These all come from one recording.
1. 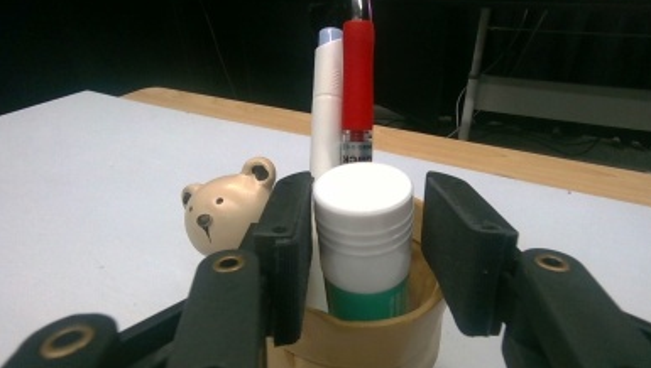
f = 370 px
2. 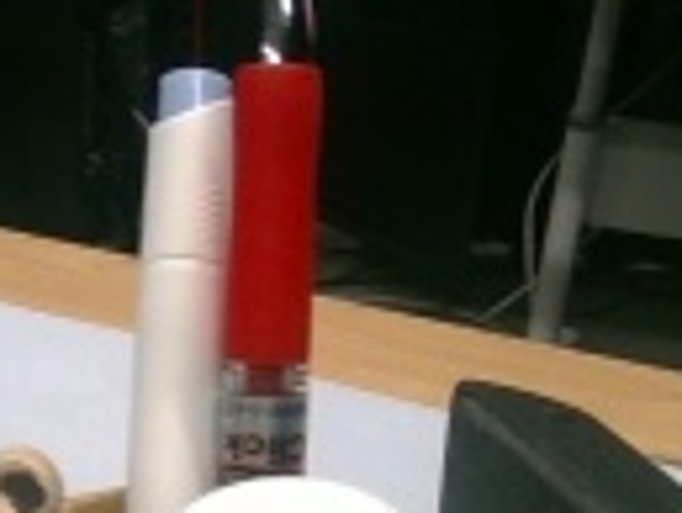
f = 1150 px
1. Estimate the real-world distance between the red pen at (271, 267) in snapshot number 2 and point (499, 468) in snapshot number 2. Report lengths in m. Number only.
0.065
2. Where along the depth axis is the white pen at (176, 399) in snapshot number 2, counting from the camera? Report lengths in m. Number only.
0.154
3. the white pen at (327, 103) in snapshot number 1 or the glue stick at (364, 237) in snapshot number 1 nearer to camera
glue stick
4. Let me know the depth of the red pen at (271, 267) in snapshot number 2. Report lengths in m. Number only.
0.148
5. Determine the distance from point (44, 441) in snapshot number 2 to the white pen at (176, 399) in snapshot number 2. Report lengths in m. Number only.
0.176
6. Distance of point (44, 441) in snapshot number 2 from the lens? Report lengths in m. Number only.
0.315
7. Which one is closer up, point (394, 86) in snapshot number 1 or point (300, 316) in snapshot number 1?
point (300, 316) in snapshot number 1
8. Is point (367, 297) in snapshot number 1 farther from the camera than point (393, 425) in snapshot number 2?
No
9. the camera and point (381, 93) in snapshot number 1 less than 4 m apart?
Yes
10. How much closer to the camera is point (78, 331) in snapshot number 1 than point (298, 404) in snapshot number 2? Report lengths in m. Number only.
0.099
